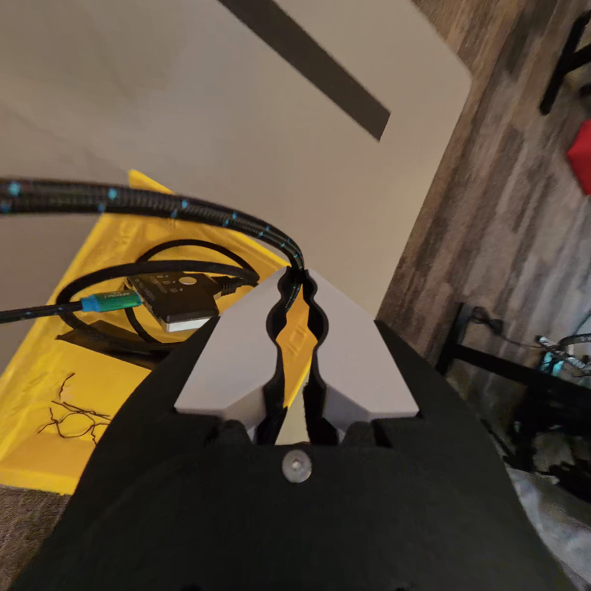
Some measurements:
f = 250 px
distance from camera to point column 383, row 313 ... 50.3 in
point column 16, row 23 rearward offset from point column 457, row 428 ... 6.3 in
point column 128, row 317 minus point column 159, row 302 depth ... 3.1 in
nearer of point column 472, row 85 and point column 263, row 234 ... point column 263, row 234
point column 472, row 85 → point column 159, row 302 length ... 73.3 in
